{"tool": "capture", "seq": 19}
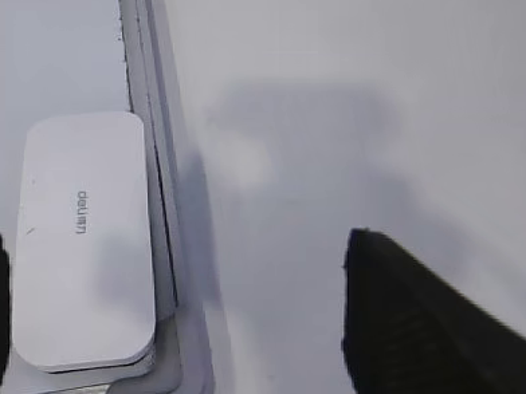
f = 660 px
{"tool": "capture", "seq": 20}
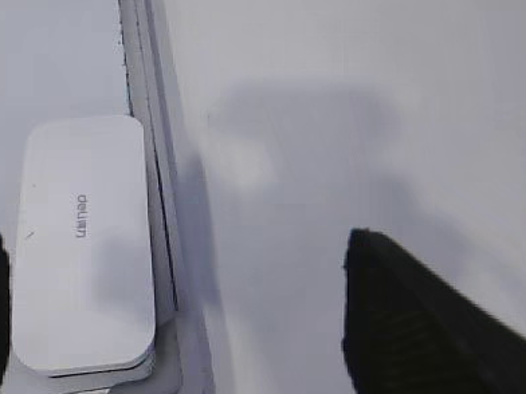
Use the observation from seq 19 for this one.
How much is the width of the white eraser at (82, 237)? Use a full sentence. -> The white eraser at (82, 237) is approximately 6.1 cm in width.
